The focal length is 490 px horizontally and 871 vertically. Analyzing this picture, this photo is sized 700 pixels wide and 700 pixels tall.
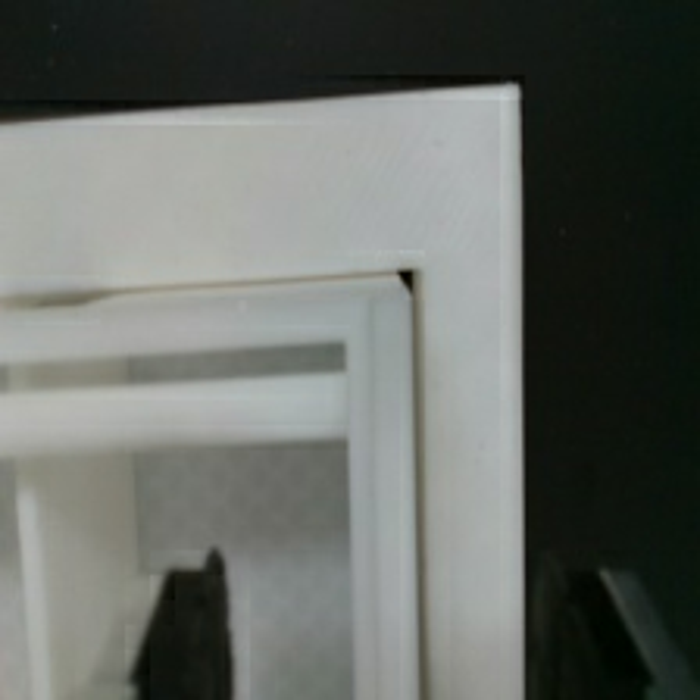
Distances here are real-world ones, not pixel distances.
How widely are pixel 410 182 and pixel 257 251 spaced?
0.033m

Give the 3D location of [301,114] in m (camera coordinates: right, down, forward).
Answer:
(-0.011, -0.027, 0.101)

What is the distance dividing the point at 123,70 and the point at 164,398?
6.9cm

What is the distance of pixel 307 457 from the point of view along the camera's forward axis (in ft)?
0.443

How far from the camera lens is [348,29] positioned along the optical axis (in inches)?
5.02

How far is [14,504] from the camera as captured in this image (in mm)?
137

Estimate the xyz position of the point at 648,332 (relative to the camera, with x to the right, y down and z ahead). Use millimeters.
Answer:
(77, -2, 131)

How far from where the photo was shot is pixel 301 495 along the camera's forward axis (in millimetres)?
137

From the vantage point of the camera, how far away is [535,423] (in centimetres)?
13.3

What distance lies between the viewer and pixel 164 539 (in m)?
0.138

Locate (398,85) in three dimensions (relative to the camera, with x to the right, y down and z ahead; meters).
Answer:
(0.011, -0.038, 0.128)

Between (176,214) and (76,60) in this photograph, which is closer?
(176,214)

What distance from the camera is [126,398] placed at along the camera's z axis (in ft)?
0.287

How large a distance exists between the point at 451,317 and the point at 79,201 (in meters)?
0.079

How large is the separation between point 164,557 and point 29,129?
70mm

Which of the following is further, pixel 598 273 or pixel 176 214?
pixel 598 273

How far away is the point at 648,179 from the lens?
12.8cm

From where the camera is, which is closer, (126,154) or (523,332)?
(126,154)

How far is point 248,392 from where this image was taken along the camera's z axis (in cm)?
8.6

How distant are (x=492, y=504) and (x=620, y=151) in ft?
0.214

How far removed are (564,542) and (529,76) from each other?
0.232 feet
